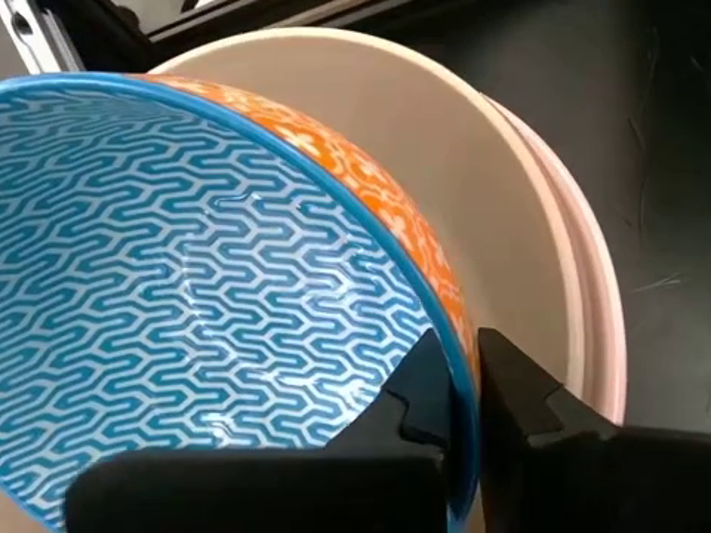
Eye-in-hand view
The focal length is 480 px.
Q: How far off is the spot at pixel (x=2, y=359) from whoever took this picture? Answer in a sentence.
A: In camera coordinates, the spot at pixel (x=2, y=359) has a depth of 15 cm.
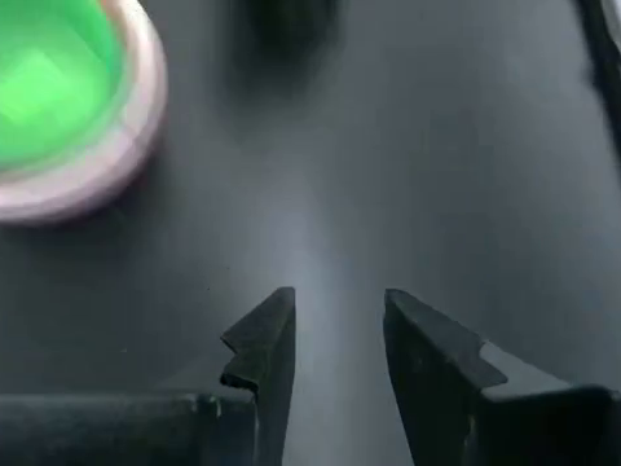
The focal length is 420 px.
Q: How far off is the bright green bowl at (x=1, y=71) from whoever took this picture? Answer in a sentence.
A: In camera coordinates, the bright green bowl at (x=1, y=71) has a depth of 28 cm.
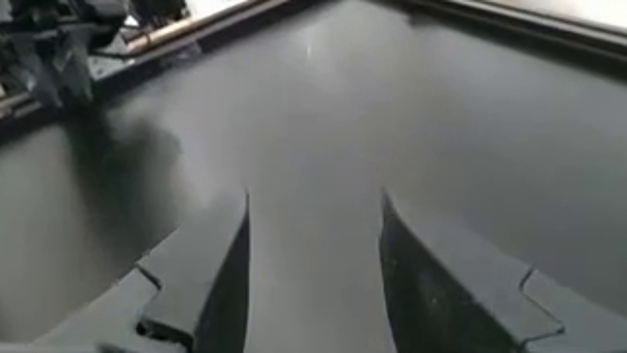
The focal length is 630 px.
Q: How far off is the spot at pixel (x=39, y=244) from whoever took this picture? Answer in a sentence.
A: In camera coordinates, the spot at pixel (x=39, y=244) has a depth of 45 cm.
